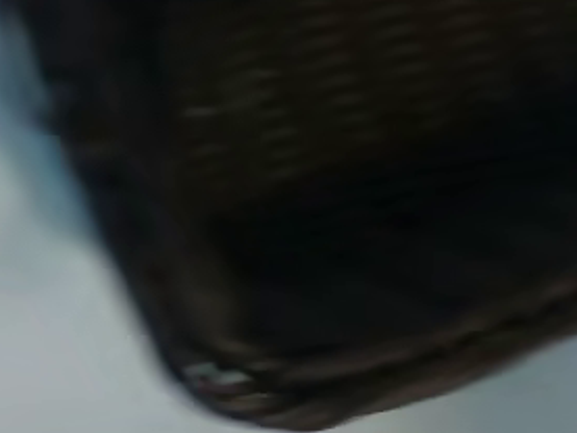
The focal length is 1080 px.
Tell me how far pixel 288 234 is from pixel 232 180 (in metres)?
0.019

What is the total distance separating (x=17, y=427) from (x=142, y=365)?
1.27 inches

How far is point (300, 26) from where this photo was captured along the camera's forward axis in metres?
0.268

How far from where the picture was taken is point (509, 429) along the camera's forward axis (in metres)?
0.266

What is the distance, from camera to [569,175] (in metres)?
0.275

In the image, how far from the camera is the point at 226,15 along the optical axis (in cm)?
26.5

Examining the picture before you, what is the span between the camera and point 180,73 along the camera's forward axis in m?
0.263

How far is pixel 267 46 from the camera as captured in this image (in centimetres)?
26.6

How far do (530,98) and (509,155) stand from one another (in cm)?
1.6

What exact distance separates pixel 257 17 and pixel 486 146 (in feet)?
0.219

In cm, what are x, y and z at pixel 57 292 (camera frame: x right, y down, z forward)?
(-5.4, 1.8, 25.4)

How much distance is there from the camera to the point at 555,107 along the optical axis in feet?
0.914

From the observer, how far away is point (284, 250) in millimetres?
264

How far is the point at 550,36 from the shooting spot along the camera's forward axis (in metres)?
0.279

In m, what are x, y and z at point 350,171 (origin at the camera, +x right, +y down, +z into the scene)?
(0.016, -0.011, 0.269)

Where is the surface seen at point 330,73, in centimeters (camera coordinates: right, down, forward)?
(1.0, -3.6, 26.9)

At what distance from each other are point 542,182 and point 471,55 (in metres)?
0.037

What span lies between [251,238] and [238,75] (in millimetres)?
40
